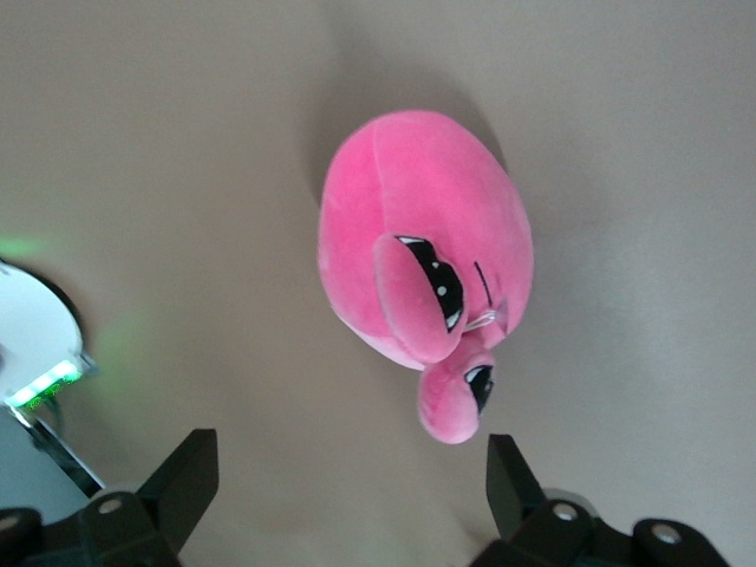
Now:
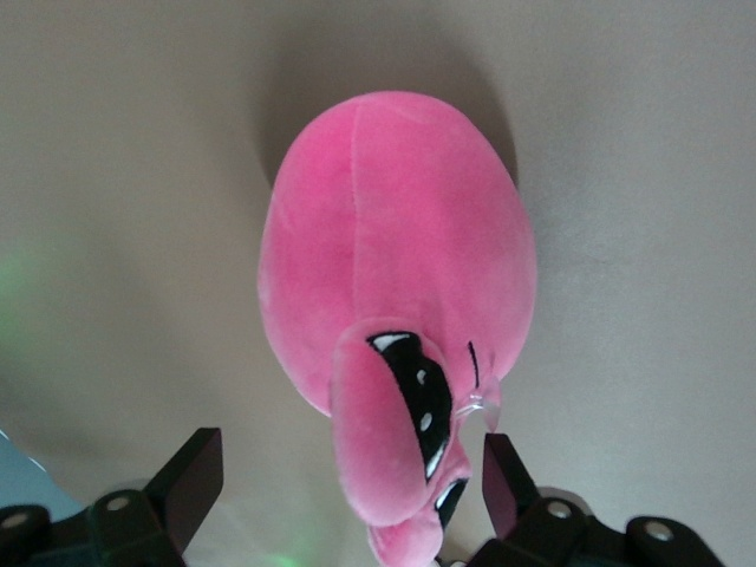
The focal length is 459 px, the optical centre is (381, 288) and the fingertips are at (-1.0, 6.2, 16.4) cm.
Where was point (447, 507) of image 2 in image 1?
[477, 385]
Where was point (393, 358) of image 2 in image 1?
[414, 248]
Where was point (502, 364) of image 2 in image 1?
[510, 289]
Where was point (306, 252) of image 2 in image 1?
[351, 217]
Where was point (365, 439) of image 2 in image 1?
[397, 284]
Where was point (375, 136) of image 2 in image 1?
[387, 135]
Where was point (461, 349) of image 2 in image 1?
[469, 266]
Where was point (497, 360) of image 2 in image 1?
[504, 283]
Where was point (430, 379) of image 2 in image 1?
[443, 269]
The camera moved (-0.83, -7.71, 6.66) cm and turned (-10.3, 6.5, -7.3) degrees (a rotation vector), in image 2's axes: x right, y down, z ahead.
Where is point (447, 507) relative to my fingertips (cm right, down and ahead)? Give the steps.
Match in image 1: (477, 385)
Lens distortion: small
With the camera's turn undone = (477, 385) rotated by (10.3, -6.5, 7.3) degrees = (415, 308)
Disparity in y = 308 - 507 = -199 px
Pixels from centre = 308 - 288 = 20 px
Depth = (focal length × move down - pixels from centre × move ahead) / disparity = (459 × (-7.71) - 20 × 6.66) / (-199) = (-3538.89 - 133.2) / (-199) = -3672.09 / (-199) = 18.5 cm
Right of the camera = (x - centre x) × depth / focal length = (447 - 381) × 18.5 / 459 = 2.7 cm
Down from the camera = (y - centre y) × depth / focal length = (507 - 288) × 18.5 / 459 = 8.8 cm
From the fingertips = (right, down, depth) - fingertips = (2.7, 8.8, 18.5) - (-1.0, 6.2, 16.4) = (3.7, 2.6, 2.1) cm
Between the fingers? no
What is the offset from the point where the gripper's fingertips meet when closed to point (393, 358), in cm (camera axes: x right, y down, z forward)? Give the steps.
Match in image 1: (414, 248)
Lens distortion: small
With the camera's turn undone = (414, 248) rotated by (10.3, -6.5, 7.3) degrees = (372, 164)
Disparity in y = 164 - 358 = -194 px
Pixels from centre = 164 - 288 = -124 px
Depth = (focal length × move down - pixels from centre × move ahead) / disparity = (459 × (-7.71) - (-124) × 6.66) / (-194) = (-3538.89 - (-825.84)) / (-194) = -2713.05 / (-194) = 14.0 cm
Right of the camera = (x - centre x) × depth / focal length = (393 - 381) × 14.0 / 459 = 0.4 cm
Down from the camera = (y - centre y) × depth / focal length = (358 - 288) × 14.0 / 459 = 2.1 cm
From the fingertips = (right, down, depth) - fingertips = (0.4, 2.1, 14.0) - (-1.0, 6.2, 16.4) = (1.4, -4.1, -2.4) cm
Between the fingers? no
